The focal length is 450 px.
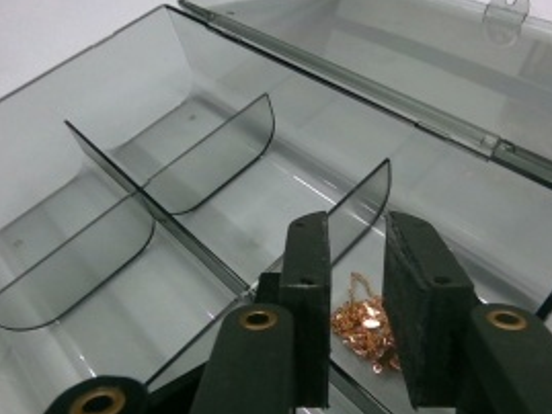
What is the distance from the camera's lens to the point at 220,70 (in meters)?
0.191

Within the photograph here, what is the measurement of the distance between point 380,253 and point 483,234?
3.3 cm

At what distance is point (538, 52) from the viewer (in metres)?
0.187

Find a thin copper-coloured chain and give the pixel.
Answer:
(362,324)

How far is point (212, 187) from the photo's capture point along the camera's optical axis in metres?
0.175

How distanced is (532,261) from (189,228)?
0.386 ft

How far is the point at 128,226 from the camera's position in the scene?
0.520 feet

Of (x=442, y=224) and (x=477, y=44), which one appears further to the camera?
(x=477, y=44)

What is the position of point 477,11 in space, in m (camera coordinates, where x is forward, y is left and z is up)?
(0.214, -0.100, 0.097)

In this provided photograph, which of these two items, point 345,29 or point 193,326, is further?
point 345,29

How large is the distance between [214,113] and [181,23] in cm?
4.0

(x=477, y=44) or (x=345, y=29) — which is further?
(x=345, y=29)

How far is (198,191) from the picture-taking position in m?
0.171

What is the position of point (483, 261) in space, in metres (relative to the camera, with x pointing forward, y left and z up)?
(0.134, -0.065, -0.017)

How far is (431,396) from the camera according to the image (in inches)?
2.85

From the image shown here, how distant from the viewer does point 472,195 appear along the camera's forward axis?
0.124 m

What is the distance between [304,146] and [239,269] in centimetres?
5.6

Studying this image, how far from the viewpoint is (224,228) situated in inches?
6.53
